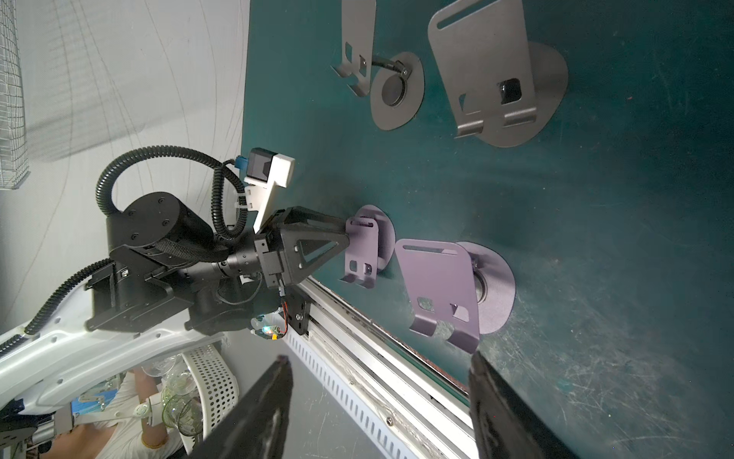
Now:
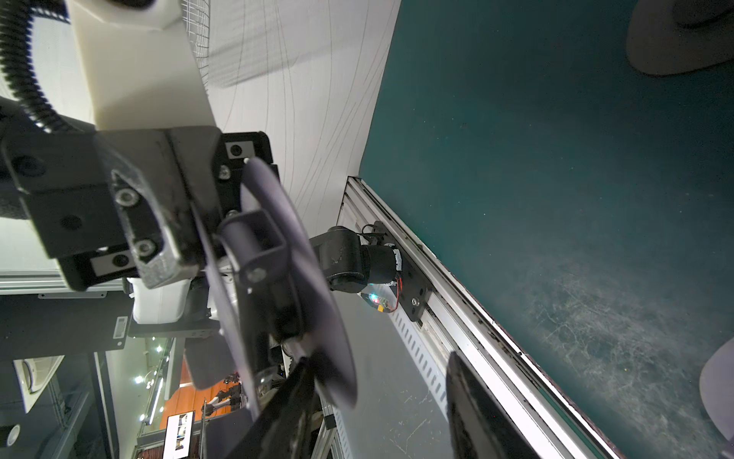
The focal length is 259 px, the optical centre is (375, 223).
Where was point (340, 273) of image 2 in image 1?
[221, 312]
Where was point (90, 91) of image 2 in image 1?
out of view
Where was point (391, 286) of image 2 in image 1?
[279, 312]
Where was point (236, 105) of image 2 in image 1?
[71, 177]
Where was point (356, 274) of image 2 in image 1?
[239, 311]
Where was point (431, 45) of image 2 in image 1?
[274, 107]
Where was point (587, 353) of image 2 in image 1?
[396, 302]
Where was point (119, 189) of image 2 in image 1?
moved
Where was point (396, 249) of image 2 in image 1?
[278, 278]
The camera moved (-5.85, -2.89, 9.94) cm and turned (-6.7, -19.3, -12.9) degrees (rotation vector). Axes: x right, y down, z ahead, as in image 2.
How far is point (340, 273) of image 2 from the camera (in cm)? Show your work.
In image 1: (221, 312)
Lens distortion: small
With the camera's turn undone = (221, 312) rotated by (6.7, 19.3, 12.9) degrees = (314, 248)
Disparity in x = 314 − 340 = -26 px
Pixels from centre = 314 − 375 = -61 px
Depth = (focal length × move right − pixels from centre × move ahead) ÷ disparity = (259 × (-5.85) − (-61) × 9.94) ÷ (-26) = (-1515.15 − (-606.34)) ÷ (-26) = -908.81 ÷ (-26) = 35.0 cm
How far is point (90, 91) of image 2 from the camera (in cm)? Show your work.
In image 1: out of view, so can't triangulate
Depth ≈ 10.1 cm
